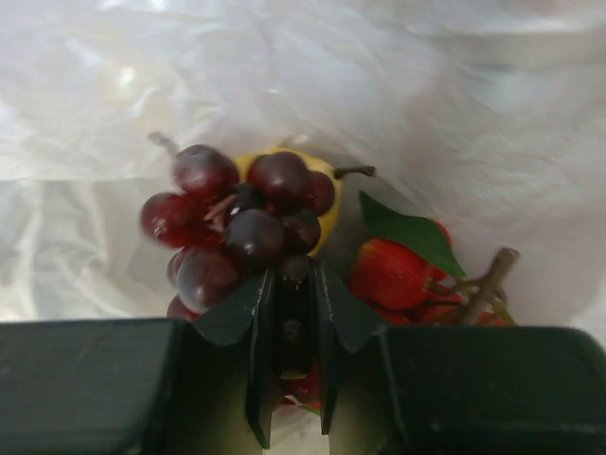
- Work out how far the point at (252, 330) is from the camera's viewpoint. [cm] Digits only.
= 7.9
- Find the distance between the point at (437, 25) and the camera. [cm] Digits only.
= 21.3
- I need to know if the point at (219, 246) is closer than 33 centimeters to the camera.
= Yes.
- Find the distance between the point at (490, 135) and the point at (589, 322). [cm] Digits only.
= 12.8
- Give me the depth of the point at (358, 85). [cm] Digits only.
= 23.1
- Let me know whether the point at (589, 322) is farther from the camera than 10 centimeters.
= Yes.
